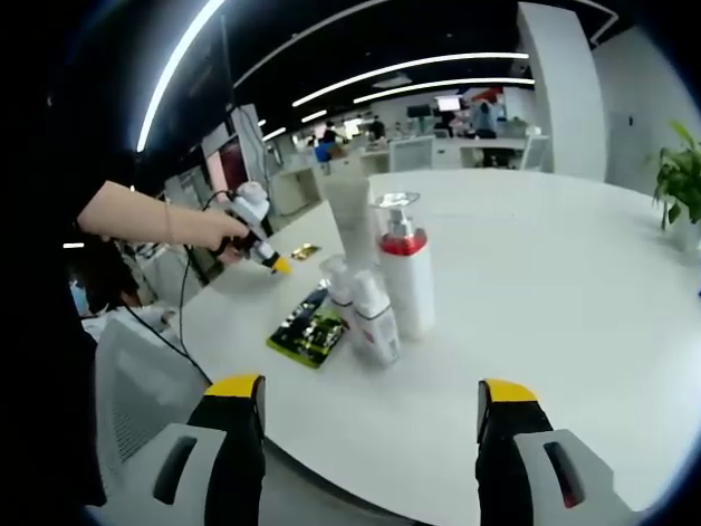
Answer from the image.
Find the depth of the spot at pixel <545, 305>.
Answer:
about 22.9 cm
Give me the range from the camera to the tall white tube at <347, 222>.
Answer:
about 22.9 cm
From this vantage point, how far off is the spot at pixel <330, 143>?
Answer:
about 286.7 cm
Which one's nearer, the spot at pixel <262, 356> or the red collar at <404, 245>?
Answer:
the red collar at <404, 245>
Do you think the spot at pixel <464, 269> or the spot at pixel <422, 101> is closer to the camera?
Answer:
the spot at pixel <464, 269>
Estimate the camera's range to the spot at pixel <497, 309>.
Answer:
about 25.6 cm
